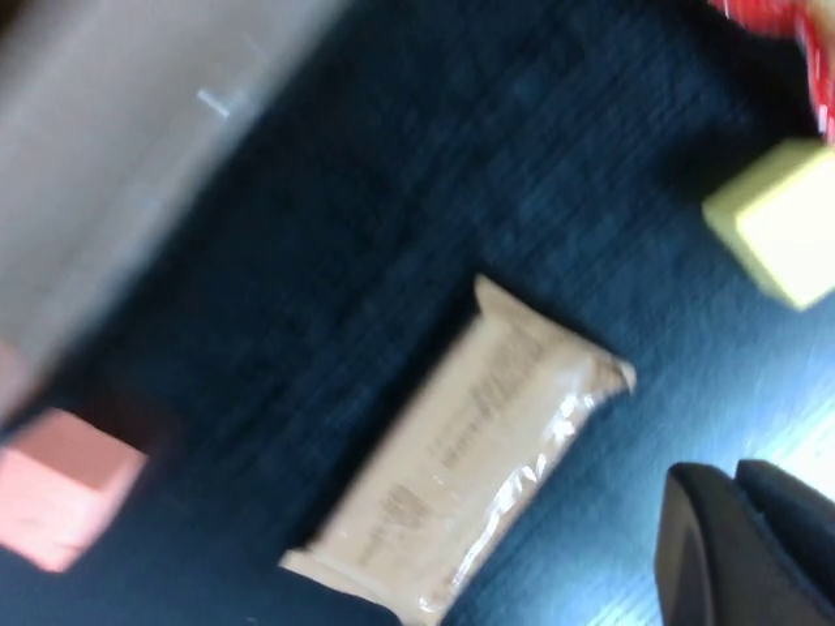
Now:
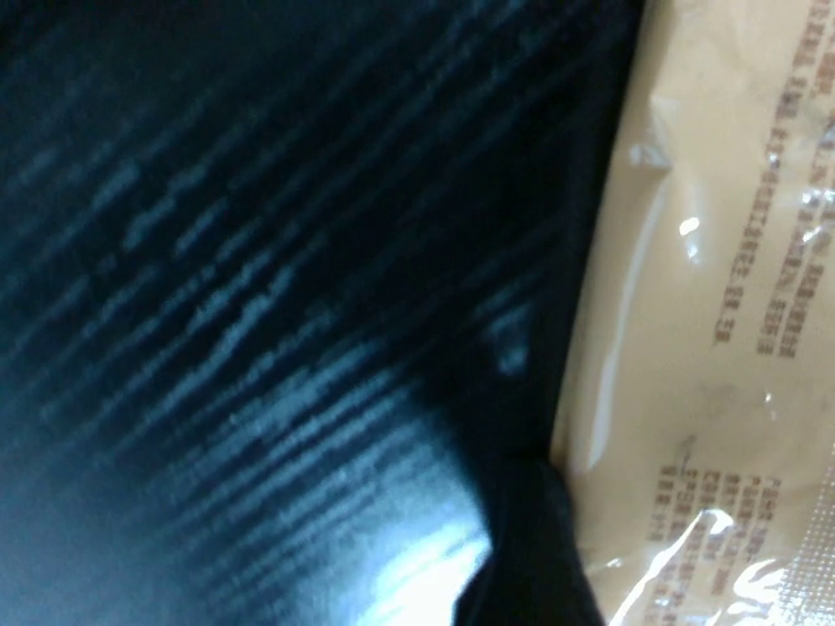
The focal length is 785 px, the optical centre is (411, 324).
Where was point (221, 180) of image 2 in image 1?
[359, 186]
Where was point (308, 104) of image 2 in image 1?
[385, 152]
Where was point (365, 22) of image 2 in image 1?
[399, 118]
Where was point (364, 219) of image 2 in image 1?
[413, 189]
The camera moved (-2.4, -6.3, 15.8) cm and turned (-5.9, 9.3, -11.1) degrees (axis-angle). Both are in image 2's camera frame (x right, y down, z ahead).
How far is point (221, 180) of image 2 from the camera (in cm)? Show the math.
In image 1: (359, 186)
Lens distortion: small
Corrected for the turn = (359, 186) rotated by (5.9, -9.3, 11.1) degrees = (264, 77)
Disparity in y = 77 - 180 = -103 px
Pixels from centre = 77 - 324 = -247 px
Depth = (focal length × move down - pixels from centre × move ahead) / disparity = (785 × (-6.3) - (-247) × 15.8) / (-103) = (-4945.5 - (-3902.6)) / (-103) = -1042.9 / (-103) = 10.1 cm
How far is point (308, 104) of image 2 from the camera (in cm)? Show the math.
In image 1: (385, 152)
Lens distortion: small
Corrected for the turn = (385, 152) rotated by (5.9, -9.3, 11.1) degrees = (297, 47)
Disparity in y = 47 - 104 = -57 px
Pixels from centre = 47 - 324 = -277 px
Depth = (focal length × move down - pixels from centre × move ahead) / disparity = (785 × (-6.3) - (-277) × 15.8) / (-57) = (-4945.5 - (-4376.6)) / (-57) = -568.9 / (-57) = 10.0 cm
